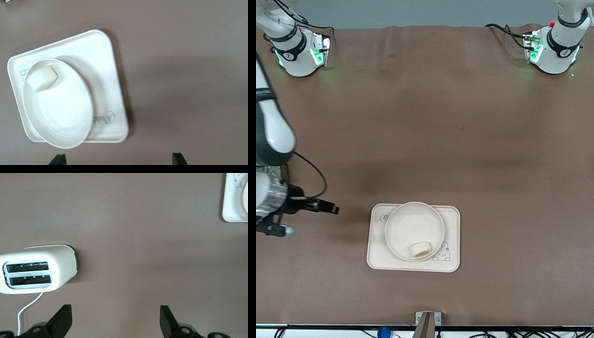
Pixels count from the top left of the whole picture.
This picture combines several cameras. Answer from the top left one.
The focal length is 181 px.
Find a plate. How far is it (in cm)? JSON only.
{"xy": [60, 116], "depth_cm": 42.0}
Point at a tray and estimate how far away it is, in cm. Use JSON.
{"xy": [106, 67], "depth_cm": 34.1}
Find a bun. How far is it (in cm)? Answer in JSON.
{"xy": [42, 78], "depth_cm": 39.2}
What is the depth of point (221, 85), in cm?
27.2
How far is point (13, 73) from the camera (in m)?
0.457
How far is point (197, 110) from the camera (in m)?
0.293
